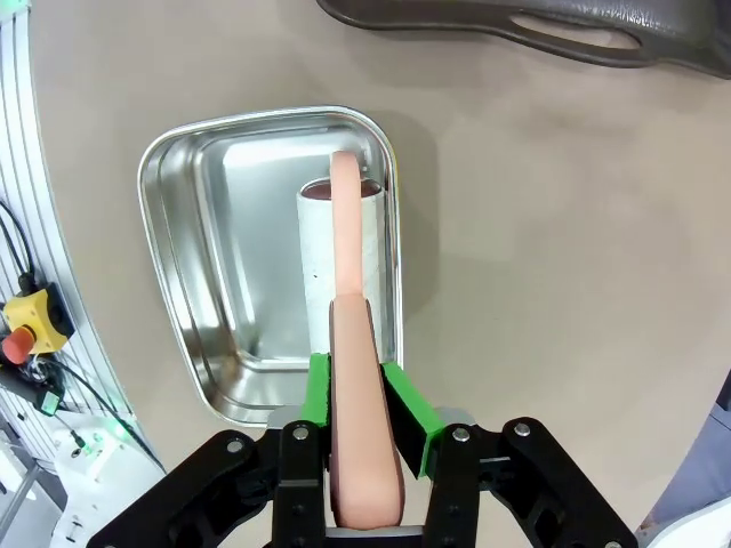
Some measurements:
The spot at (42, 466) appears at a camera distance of 64 cm.
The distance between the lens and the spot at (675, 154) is 22 cm.
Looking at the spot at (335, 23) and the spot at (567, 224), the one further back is the spot at (567, 224).
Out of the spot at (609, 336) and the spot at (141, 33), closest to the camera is the spot at (141, 33).
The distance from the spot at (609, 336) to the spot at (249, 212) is 27 cm.
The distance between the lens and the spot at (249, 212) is 24 cm.
